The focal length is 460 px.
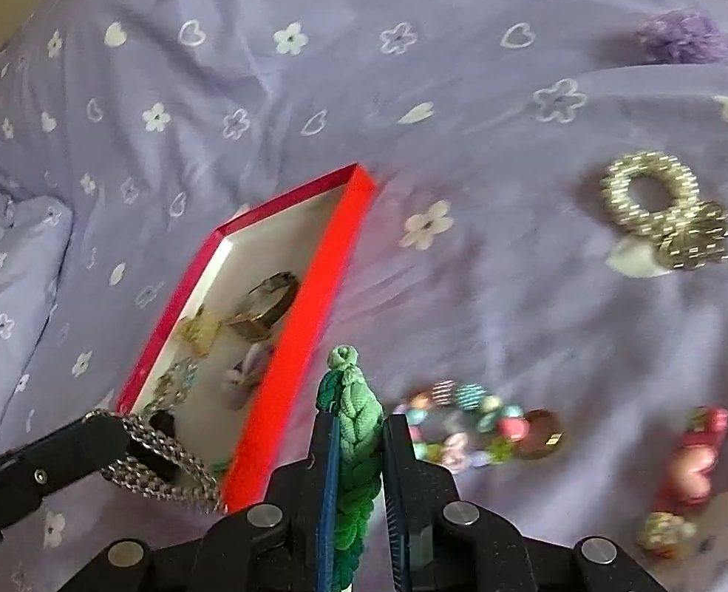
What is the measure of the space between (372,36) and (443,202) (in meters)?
0.304

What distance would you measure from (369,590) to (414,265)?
19.8 cm

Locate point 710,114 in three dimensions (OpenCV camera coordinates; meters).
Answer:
(0.224, -0.119, 0.214)

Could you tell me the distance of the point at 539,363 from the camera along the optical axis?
8.00 inches

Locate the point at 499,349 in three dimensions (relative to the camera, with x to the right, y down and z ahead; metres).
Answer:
(0.068, 0.027, 0.221)

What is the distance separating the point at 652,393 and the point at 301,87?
0.522 meters

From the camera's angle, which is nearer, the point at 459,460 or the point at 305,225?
the point at 459,460

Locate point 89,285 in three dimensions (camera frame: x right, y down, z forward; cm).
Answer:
(-45.6, -2.0, 66.0)

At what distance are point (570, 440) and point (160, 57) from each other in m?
0.664

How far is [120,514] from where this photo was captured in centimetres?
30.0

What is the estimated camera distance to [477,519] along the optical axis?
77 mm

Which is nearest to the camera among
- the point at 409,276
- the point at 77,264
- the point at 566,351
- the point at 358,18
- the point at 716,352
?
the point at 716,352

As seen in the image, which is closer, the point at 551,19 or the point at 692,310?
the point at 692,310

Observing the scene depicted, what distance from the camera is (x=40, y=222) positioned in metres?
0.725

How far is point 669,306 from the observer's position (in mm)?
179

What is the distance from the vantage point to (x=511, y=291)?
239 millimetres

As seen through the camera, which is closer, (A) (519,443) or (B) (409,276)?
(A) (519,443)

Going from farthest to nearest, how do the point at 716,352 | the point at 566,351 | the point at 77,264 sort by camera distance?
the point at 77,264 > the point at 566,351 > the point at 716,352

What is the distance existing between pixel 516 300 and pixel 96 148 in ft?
2.386

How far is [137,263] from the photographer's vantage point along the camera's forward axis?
1.956 feet

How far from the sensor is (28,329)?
25.86 inches

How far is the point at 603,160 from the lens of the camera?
9.95 inches

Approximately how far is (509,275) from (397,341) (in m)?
0.074
